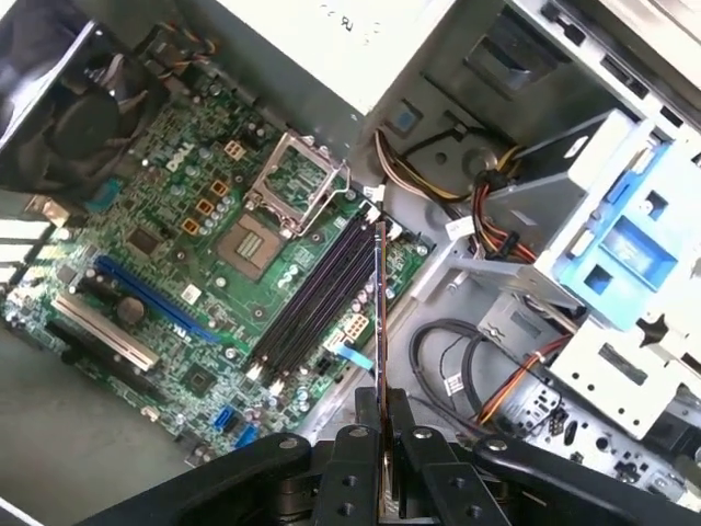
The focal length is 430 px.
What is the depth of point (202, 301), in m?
0.342
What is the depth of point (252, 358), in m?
0.331
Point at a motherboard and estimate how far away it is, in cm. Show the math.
Position in the image: (210, 289)
Edge pixels: (131, 405), (327, 153)
Size in the image = sqrt((327 - 131)**2 + (405 - 153)**2) = 319 px
Physical size ~ 25.1 cm
Depth = focal length * physical size / size in the image = 430 * 25.1 / 319 = 33.8 cm
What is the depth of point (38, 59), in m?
0.191
